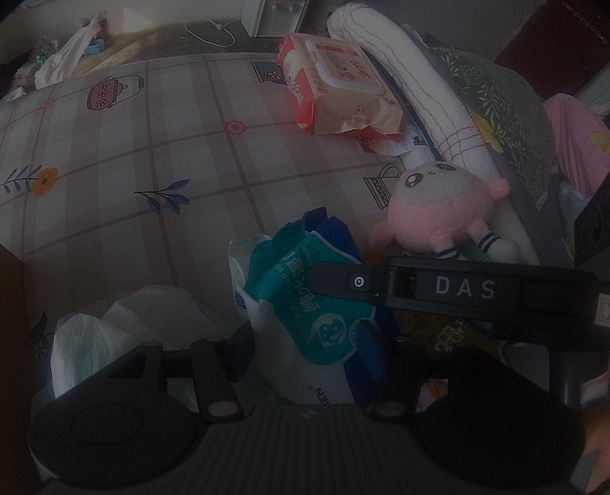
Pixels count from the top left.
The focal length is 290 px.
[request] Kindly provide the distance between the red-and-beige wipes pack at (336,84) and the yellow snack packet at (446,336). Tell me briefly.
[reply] That's roughly 25.9 cm.
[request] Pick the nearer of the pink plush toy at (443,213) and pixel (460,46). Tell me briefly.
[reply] Closer: the pink plush toy at (443,213)
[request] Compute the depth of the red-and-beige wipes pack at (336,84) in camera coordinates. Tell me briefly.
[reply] Estimated at 25.2 cm.
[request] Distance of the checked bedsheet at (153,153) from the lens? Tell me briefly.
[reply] Roughly 23.2 cm.
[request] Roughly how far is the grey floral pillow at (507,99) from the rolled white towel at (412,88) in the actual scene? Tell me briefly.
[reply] Roughly 18.1 cm in a straight line.
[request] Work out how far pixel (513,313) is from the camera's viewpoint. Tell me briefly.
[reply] That's 7.4 cm.
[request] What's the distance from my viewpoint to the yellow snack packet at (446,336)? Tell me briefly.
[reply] 20.2 cm, roughly.
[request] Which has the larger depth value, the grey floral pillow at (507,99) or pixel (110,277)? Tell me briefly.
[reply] Farther: the grey floral pillow at (507,99)
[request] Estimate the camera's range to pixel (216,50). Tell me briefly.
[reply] 101.2 cm or so.
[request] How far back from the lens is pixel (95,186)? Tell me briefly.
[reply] Roughly 20.4 cm from the viewpoint.
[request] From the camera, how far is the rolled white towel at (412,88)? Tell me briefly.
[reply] It's 28.1 cm away.
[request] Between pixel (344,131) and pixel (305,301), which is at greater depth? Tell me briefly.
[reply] Pixel (344,131) is the more distant one.
